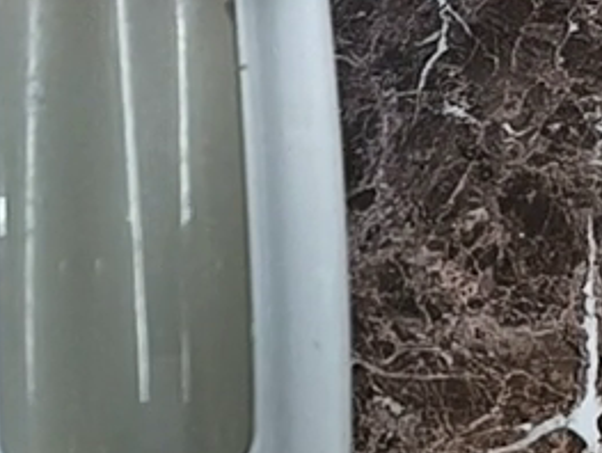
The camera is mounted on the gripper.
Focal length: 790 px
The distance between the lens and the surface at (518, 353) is 315mm.
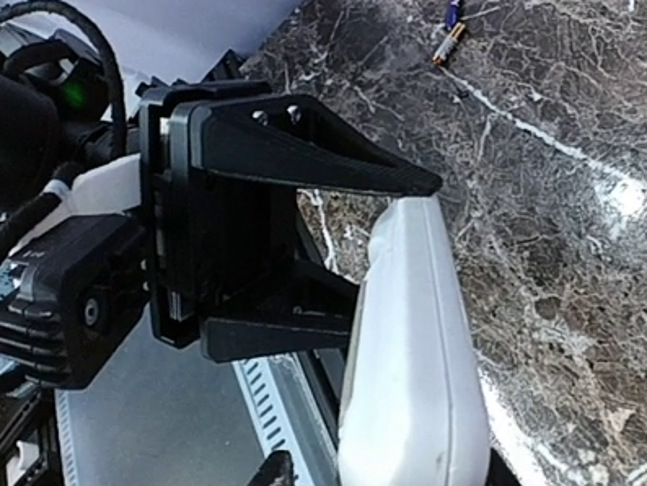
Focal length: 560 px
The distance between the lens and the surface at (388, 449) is 77mm.
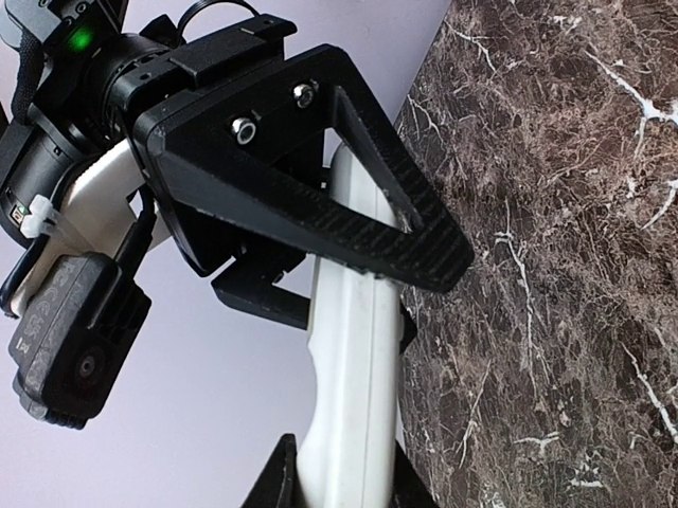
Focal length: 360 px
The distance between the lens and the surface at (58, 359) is 81mm.
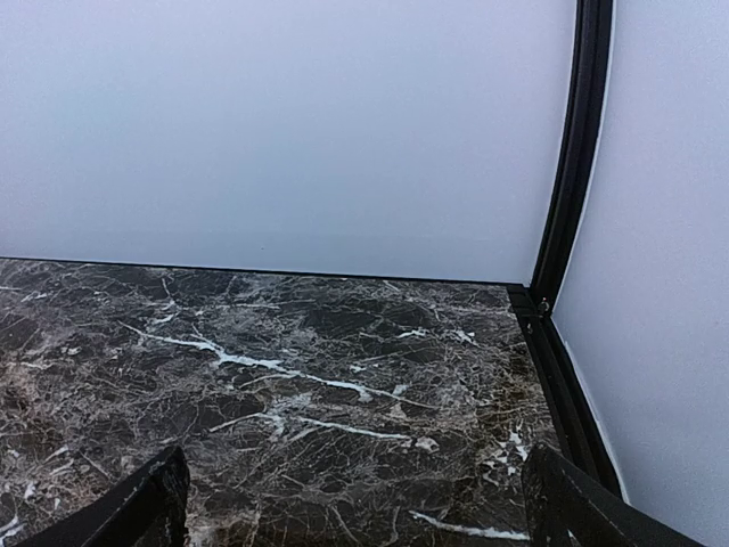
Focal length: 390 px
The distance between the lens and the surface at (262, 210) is 460mm.
